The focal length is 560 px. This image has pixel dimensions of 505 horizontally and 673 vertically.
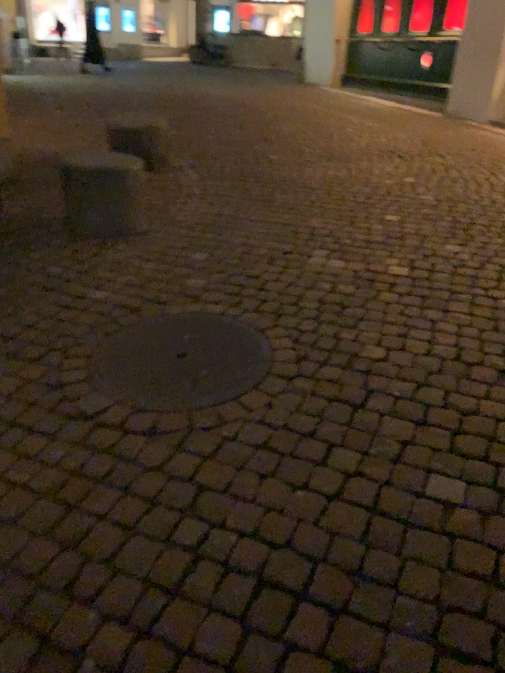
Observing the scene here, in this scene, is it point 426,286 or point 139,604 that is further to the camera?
point 426,286

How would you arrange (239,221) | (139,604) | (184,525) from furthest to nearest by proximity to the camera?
(239,221) → (184,525) → (139,604)

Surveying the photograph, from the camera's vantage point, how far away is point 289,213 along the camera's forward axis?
3.90m

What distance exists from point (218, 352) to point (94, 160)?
1855 mm

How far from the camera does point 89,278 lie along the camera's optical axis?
294 cm

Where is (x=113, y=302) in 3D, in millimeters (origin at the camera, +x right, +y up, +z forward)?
(-663, 129, 2703)

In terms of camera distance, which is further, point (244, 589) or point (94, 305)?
point (94, 305)

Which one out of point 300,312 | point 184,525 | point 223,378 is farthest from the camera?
point 300,312

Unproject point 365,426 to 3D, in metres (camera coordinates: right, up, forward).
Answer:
(0.38, -0.32, 1.88)

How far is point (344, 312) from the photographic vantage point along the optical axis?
2.61 m

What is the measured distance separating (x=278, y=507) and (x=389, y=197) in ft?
10.4

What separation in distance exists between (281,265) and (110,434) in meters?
1.56

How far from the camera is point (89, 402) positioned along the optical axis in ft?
6.61

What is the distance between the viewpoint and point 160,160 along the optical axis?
16.2 ft

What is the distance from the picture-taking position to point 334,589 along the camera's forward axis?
135cm

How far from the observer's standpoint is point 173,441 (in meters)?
1.83

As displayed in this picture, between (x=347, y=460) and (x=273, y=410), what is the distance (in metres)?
0.34

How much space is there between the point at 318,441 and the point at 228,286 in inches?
48.9

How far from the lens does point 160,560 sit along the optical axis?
1.43 meters

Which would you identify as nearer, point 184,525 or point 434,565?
point 434,565

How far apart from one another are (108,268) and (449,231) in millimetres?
2133

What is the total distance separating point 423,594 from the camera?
1.33 meters

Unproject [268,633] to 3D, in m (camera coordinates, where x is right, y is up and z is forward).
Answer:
(0.04, -0.68, 1.25)
